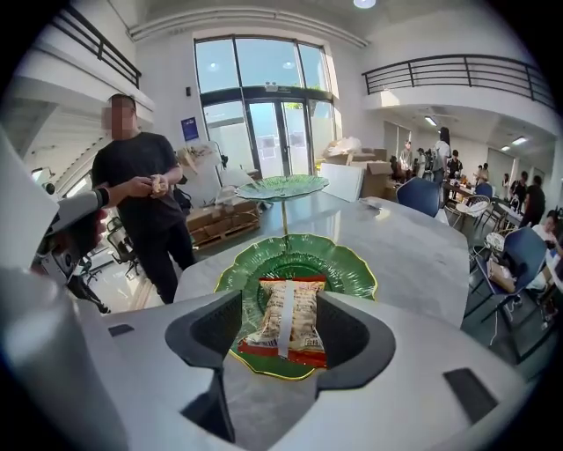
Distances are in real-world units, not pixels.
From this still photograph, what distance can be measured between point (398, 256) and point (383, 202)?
49.3 cm

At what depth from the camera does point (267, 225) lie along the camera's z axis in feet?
6.815

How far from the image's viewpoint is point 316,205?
2.502 m

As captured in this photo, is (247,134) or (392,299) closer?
(392,299)

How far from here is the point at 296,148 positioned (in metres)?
3.043

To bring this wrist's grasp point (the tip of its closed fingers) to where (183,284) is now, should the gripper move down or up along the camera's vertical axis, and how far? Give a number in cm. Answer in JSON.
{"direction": "down", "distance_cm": 13.9}

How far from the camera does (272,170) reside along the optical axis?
3.085 metres

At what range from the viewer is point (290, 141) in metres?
2.916

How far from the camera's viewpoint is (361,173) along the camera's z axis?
203.7 cm

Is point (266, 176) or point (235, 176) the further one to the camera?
point (266, 176)

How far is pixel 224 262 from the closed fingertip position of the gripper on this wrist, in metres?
0.392

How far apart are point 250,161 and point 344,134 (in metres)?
2.605

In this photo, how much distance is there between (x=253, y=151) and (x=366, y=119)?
348.1 cm

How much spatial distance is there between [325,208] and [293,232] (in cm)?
199.9

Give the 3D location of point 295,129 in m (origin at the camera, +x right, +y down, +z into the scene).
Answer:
(0.378, -2.360, 2.817)

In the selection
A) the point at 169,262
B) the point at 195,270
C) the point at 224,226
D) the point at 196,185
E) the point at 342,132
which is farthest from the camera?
the point at 342,132

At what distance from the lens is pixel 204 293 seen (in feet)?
1.096

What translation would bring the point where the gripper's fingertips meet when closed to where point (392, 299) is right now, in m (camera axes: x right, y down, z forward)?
(0.275, 0.120, 0.128)

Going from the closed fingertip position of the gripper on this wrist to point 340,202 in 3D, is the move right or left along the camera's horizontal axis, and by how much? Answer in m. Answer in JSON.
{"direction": "right", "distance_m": 1.231}

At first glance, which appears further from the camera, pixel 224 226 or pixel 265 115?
pixel 265 115

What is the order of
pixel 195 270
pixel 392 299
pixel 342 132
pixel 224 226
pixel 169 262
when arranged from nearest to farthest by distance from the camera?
1. pixel 392 299
2. pixel 195 270
3. pixel 169 262
4. pixel 224 226
5. pixel 342 132

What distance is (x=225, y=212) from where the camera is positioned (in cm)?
173.5

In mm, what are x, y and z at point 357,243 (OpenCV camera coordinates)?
(274, 59, 428)

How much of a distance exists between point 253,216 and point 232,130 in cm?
200.2

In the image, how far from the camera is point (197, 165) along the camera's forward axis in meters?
2.036

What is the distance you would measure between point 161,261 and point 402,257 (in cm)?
109.9

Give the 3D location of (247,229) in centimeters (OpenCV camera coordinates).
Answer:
(-48.4, 4.0, 198.2)
